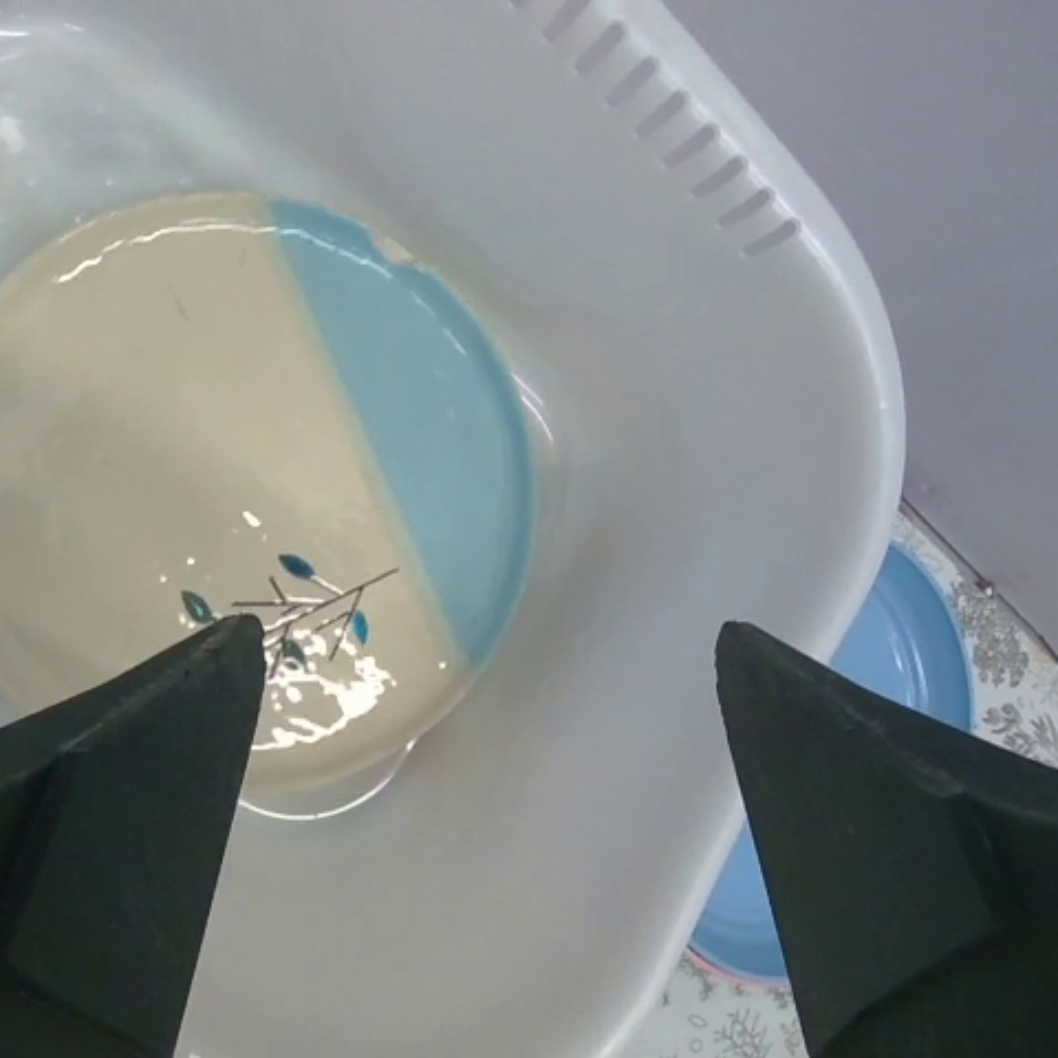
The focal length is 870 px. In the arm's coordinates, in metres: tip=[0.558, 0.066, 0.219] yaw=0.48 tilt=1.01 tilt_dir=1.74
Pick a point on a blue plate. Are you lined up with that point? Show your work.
Blue plate: at (902, 649)
Spot straight below the gripper: (268, 611)
Error right in the picture ~ 0.291 m
Error up in the picture ~ -0.019 m
Picture right, in the arm's axes = (cos(yaw), sin(yaw)) = (cos(0.48), sin(0.48)) = (0.887, 0.462)
Picture up, in the arm's axes = (-sin(yaw), cos(yaw)) = (-0.462, 0.887)
Move = error right * picture right + error up * picture up = 0.291 * (0.887, 0.462) + (-0.019) * (-0.462, 0.887) = (0.267, 0.118) m
New position = tip + move = (0.558, 0.066) + (0.267, 0.118) = (0.825, 0.184) m
Distance to move = sqrt(0.267**2 + 0.118**2) = 0.292 m
Lined up (within 0.02 m)? 0.292 >= 0.02, so no
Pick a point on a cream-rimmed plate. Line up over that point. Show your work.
Cream-rimmed plate: at (212, 408)
Spot straight below the gripper: (268, 611)
Error right in the picture ~ -0.022 m
Error up in the picture ~ 0.073 m
Picture right, in the arm's axes = (cos(yaw), sin(yaw)) = (cos(0.48), sin(0.48)) = (0.887, 0.462)
Picture up, in the arm's axes = (-sin(yaw), cos(yaw)) = (-0.462, 0.887)
Move = error right * picture right + error up * picture up = -0.022 * (0.887, 0.462) + 0.073 * (-0.462, 0.887) = (-0.053, 0.055) m
New position = tip + move = (0.558, 0.066) + (-0.053, 0.055) = (0.505, 0.121) m
Distance to move = sqrt((-0.053)**2 + 0.055**2) = 0.076 m
Lined up to begin with (within 0.02 m)? 0.076 >= 0.02, so no
